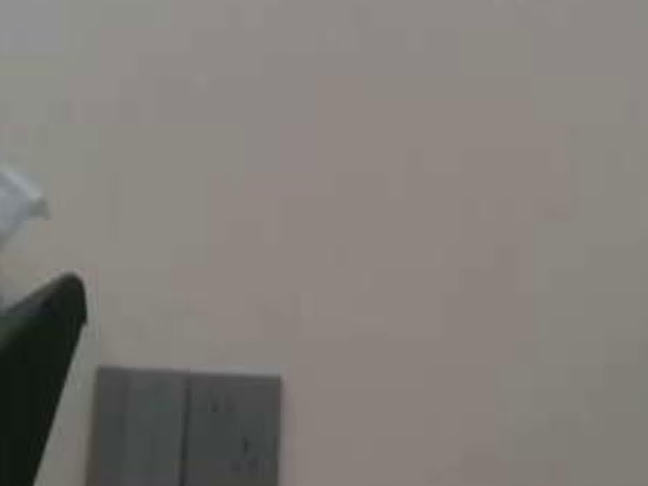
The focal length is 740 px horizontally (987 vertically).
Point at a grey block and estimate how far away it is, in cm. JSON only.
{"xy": [234, 410], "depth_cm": 65.5}
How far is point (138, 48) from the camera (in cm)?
73.1
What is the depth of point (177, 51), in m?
0.731
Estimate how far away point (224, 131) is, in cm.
71.6
